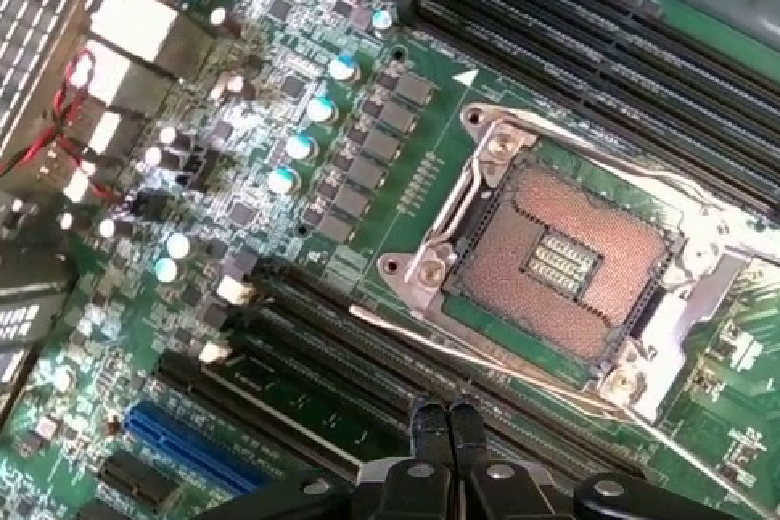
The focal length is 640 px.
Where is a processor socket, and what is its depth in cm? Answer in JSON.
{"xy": [562, 261], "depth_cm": 20.3}
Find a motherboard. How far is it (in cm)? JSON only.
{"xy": [369, 156], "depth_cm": 20.9}
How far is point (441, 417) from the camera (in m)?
0.15
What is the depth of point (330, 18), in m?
0.21
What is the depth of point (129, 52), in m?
0.19
